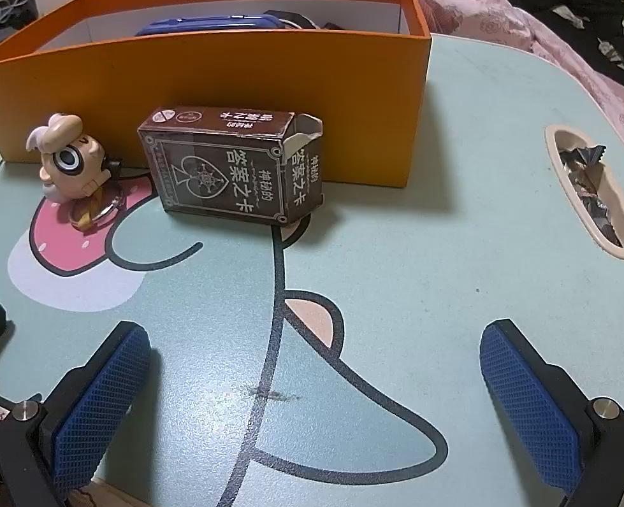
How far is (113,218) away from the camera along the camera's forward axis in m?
0.17

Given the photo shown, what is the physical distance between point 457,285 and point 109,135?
183mm

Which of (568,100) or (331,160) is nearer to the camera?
(331,160)

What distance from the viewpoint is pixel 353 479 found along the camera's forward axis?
104mm

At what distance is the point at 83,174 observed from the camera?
0.17 meters

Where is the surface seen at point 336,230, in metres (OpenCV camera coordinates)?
(0.010, -0.010, 0.168)

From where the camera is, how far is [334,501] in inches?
3.90

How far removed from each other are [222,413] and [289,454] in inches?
1.01

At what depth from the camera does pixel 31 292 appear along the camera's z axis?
144 mm

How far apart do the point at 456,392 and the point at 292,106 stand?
0.418 feet

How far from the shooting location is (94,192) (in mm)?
183

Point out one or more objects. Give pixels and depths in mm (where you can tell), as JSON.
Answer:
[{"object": "orange box", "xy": [214, 92], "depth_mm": 155}, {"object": "green cartoon lap table", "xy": [443, 264], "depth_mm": 154}, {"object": "brown card box", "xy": [239, 175], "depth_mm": 152}, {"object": "blue case", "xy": [208, 25]}, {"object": "cream figurine keychain", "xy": [71, 162], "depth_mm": 162}]

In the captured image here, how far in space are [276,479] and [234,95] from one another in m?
0.15

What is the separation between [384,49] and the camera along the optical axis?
5.09 inches

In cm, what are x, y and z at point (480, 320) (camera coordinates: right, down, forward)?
(6.3, 2.6, 13.7)

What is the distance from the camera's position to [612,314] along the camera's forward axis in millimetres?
130

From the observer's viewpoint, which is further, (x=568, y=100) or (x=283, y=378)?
(x=568, y=100)

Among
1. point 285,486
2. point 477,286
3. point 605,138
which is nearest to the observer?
point 285,486
